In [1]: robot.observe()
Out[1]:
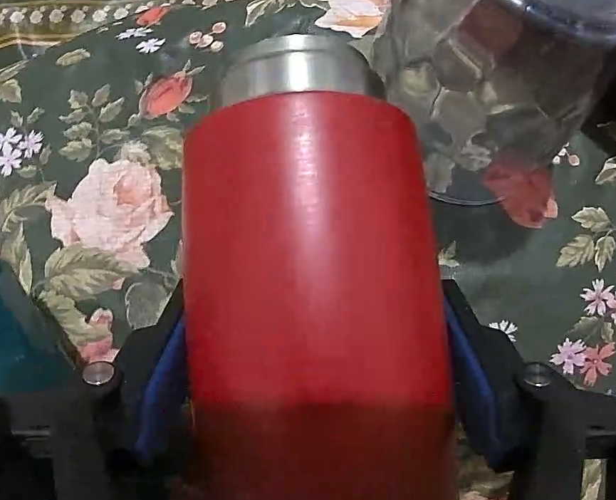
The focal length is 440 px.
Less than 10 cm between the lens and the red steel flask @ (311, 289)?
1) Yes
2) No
1
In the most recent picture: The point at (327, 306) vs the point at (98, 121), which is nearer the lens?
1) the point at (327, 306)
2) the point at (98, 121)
1
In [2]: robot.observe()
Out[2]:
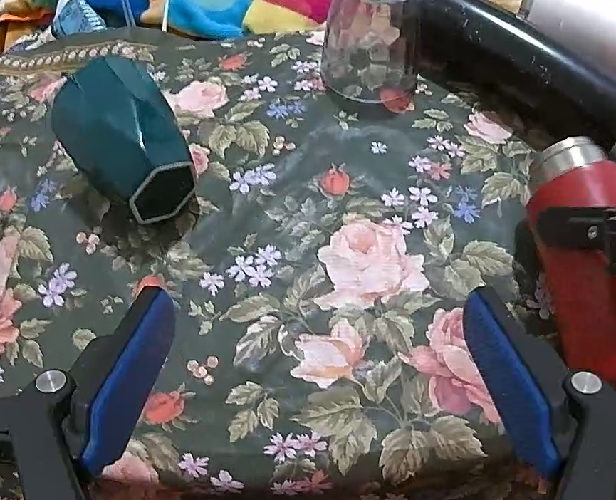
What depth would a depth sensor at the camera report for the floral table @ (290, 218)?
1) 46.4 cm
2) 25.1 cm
2
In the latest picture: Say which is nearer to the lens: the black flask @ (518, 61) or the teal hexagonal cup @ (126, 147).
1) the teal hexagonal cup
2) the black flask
1
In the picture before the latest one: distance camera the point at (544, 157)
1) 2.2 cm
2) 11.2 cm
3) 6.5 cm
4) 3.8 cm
2
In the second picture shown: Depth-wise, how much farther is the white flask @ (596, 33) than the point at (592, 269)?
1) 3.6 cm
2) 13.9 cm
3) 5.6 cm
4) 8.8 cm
4
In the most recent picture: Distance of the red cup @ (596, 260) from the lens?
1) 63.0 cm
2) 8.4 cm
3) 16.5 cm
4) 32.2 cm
3
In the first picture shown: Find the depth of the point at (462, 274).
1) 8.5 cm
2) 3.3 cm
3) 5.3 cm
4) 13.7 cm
4
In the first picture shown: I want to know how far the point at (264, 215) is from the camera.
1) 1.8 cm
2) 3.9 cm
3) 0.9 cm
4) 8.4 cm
4
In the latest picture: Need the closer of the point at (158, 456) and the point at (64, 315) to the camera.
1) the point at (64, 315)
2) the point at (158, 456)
2
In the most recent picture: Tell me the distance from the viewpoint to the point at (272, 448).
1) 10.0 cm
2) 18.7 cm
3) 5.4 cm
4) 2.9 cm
2
